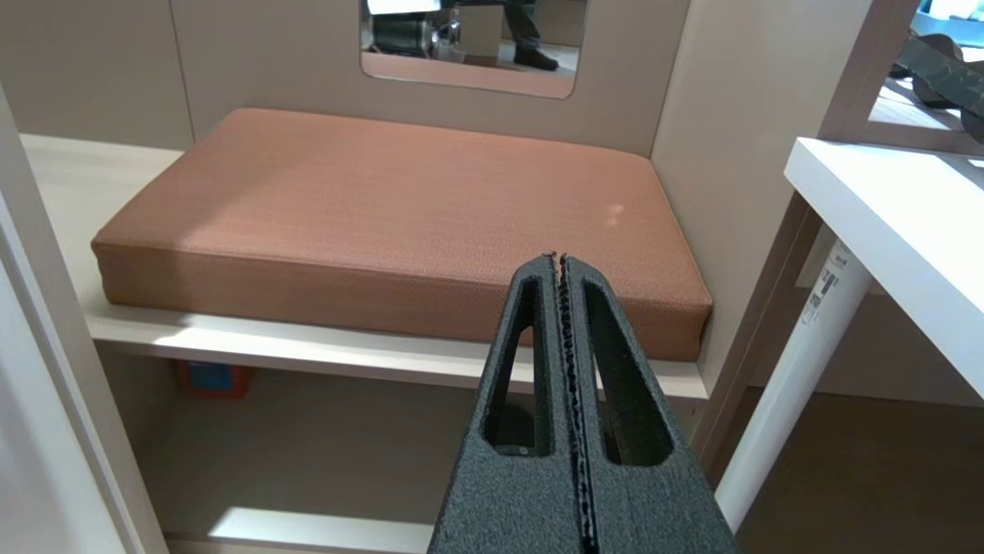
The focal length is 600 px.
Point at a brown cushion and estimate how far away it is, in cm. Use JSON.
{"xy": [400, 211], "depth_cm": 74.6}
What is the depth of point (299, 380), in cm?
108.3
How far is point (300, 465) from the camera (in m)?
0.96
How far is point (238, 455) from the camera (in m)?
0.96
